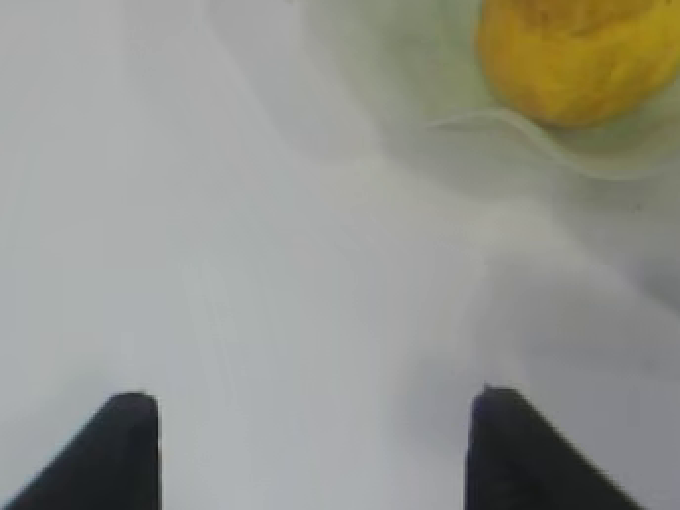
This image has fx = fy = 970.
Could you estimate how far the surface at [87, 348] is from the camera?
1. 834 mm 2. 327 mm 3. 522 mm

2. 327 mm

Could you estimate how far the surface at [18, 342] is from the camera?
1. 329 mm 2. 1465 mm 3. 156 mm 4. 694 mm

1. 329 mm

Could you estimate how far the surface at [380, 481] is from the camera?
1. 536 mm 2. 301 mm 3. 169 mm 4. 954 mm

2. 301 mm

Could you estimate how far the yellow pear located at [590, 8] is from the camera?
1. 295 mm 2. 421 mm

1. 295 mm

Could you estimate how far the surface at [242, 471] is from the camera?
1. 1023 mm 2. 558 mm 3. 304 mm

3. 304 mm

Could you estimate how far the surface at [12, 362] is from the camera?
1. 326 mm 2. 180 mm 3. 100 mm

1. 326 mm

